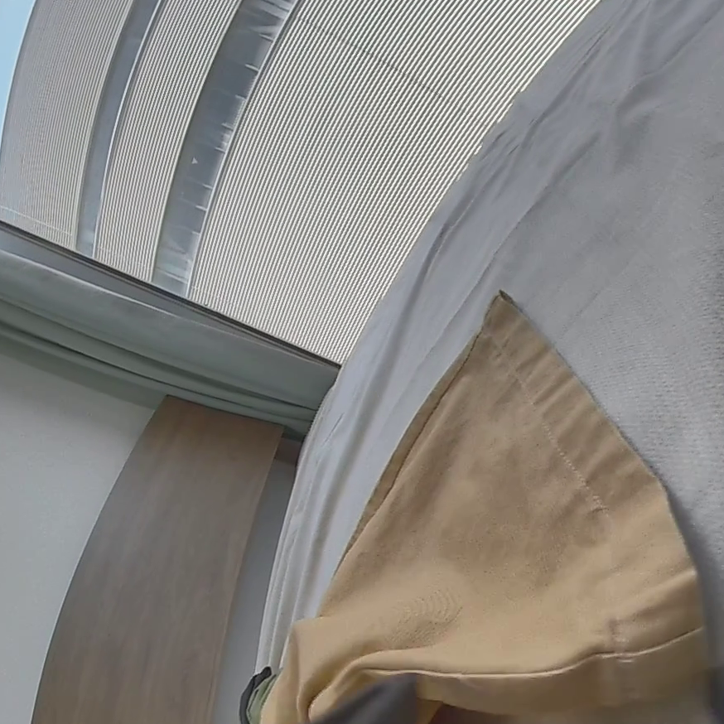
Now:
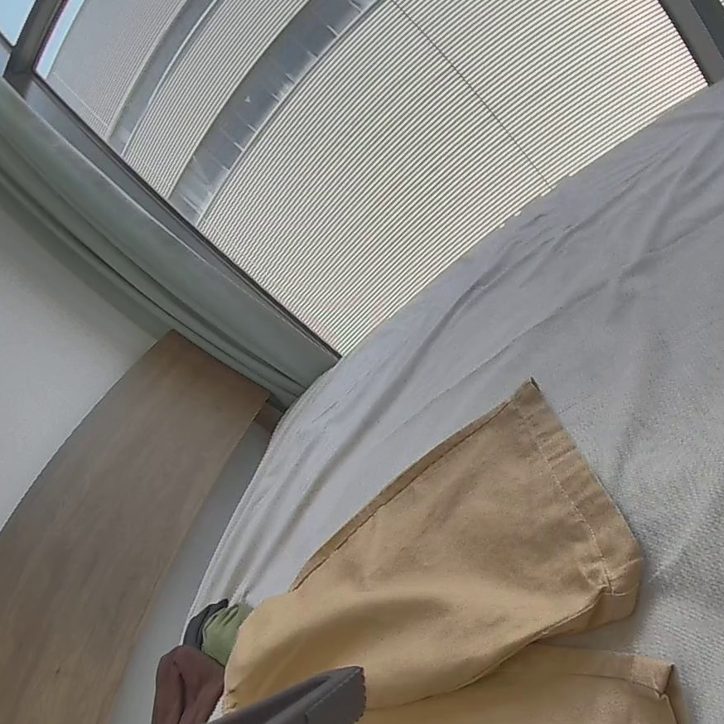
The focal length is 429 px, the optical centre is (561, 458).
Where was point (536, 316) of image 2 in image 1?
[518, 216]
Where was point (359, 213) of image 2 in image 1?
[314, 210]
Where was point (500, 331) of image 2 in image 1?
[480, 255]
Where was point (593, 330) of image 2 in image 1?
[598, 186]
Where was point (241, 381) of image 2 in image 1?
[251, 424]
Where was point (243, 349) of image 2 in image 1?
[241, 390]
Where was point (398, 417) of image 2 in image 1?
[389, 404]
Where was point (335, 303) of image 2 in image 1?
[320, 313]
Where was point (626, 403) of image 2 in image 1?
[693, 245]
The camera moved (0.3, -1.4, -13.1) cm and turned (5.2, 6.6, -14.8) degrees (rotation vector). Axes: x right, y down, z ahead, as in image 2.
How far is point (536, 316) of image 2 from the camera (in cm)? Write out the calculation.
Match in image 1: (518, 216)
Lens distortion: too large to triangulate
Depth ≈ 45.2 cm
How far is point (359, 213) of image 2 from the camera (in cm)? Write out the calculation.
Match in image 1: (314, 210)
Lens distortion: too large to triangulate
Depth ≈ 98.8 cm
